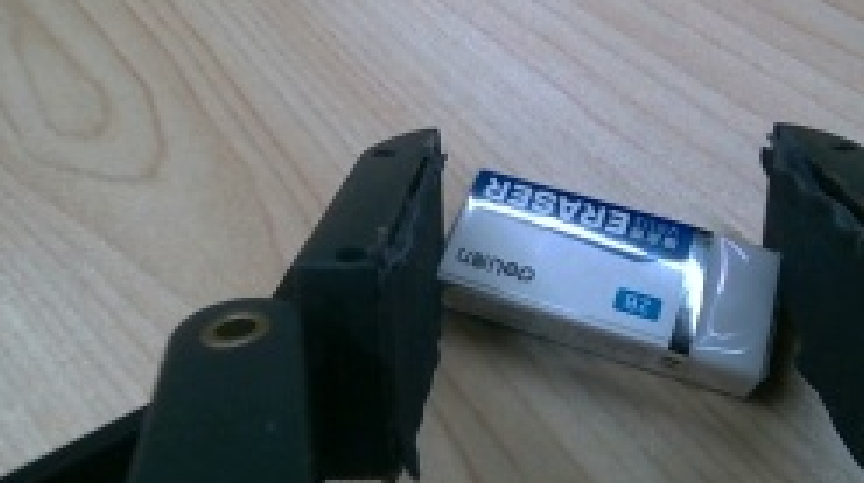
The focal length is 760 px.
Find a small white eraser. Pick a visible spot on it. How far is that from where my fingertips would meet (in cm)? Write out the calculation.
Where the fingertips would meet: pixel (604, 176), depth ≈ 11.2 cm
Small white eraser: pixel (592, 271), depth ≈ 8.3 cm
Ahead = object depth - fingertip depth = 8.3 - 11.2 = -2.9 cm
Right of the fingertips ≈ -0.4 cm
Down from the fingertips ≈ 0.9 cm
Distance = √(ahead² + right² + down²) = √((-2.9)² + (-0.4)² + 0.9²) = 3.1 cm
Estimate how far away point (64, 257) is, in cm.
11.2
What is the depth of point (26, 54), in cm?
13.2
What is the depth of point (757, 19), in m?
0.134
